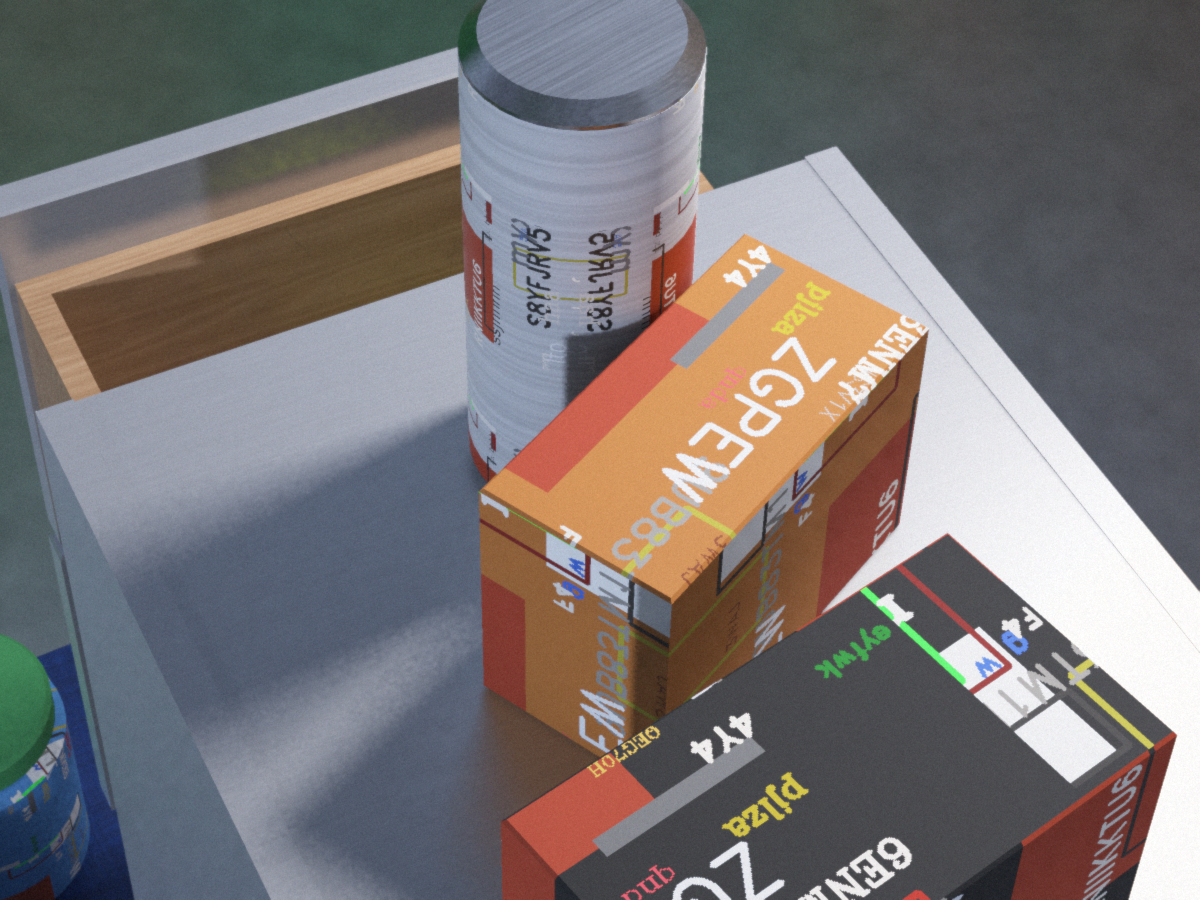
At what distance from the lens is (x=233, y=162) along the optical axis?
0.778 m

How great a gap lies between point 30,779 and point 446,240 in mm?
365

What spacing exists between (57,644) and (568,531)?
1875 mm

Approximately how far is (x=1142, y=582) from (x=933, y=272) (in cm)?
11.2

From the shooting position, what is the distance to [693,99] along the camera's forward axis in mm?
580

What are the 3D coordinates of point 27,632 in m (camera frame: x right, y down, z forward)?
(-0.499, 0.159, 2.390)

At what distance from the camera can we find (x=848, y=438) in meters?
0.604

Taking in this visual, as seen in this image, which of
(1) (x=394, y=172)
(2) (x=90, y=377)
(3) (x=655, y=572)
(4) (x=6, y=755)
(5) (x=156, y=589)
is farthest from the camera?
(4) (x=6, y=755)

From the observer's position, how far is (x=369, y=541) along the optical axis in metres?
0.661

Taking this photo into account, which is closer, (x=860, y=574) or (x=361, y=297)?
(x=860, y=574)

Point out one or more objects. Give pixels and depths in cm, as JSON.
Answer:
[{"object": "box", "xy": [697, 496], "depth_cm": 58.0}]

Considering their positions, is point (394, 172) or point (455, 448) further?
point (394, 172)

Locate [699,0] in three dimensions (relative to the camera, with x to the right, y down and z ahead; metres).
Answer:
(0.108, -0.489, 2.981)

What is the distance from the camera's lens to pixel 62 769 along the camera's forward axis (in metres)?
1.100

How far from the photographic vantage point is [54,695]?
1.109 m

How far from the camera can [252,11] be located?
116.38 inches

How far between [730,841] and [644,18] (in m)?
0.180

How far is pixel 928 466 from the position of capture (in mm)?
680
